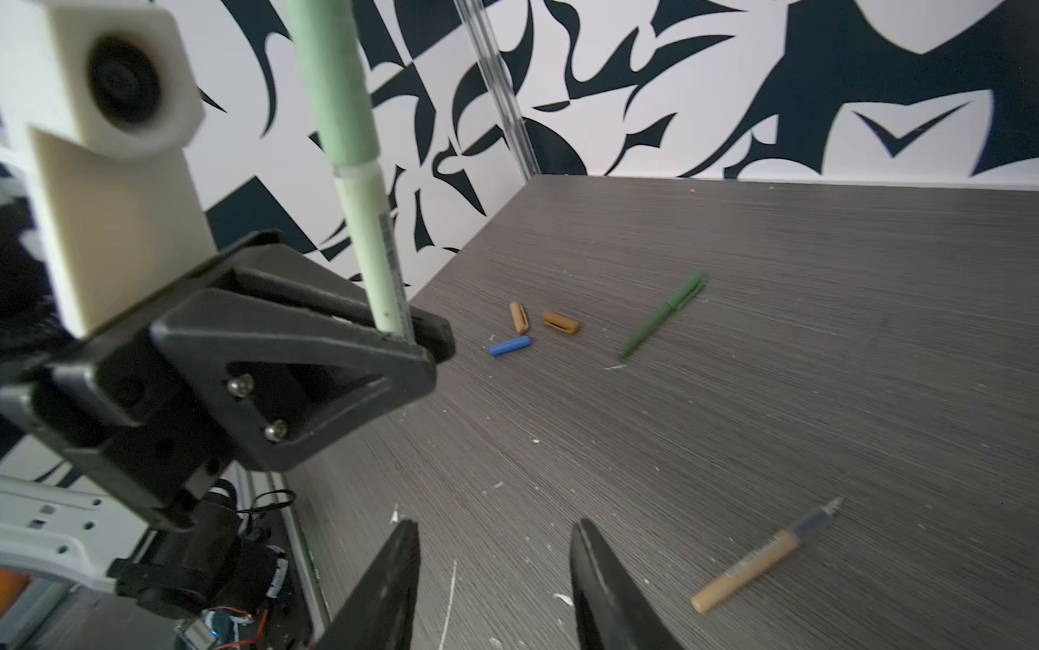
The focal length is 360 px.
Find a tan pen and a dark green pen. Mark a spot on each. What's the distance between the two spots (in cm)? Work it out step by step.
Tan pen: at (788, 540), depth: about 24.9 cm
Dark green pen: at (698, 280), depth: about 42.2 cm
Difference across the image: about 19.1 cm
Depth difference = 42.2 - 24.9 = 17.3 cm
Distance = sqrt(difference across the image^2 + depth difference^2) = sqrt(19.1^2 + 17.3^2) = 25.8 cm
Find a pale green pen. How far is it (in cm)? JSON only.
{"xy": [322, 28], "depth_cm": 7.2}
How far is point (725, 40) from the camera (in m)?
0.457
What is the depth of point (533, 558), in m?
0.320
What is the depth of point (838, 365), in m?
0.312
